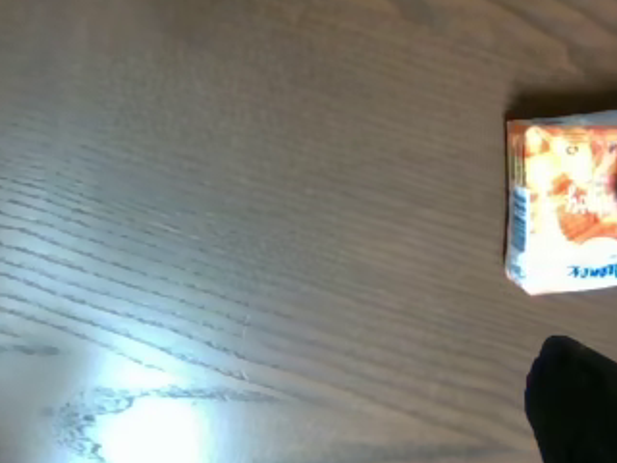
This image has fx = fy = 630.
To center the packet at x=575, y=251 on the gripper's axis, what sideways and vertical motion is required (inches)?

5.8 in to the right, 3.2 in down

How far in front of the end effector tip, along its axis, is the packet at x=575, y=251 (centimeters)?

14.5 cm

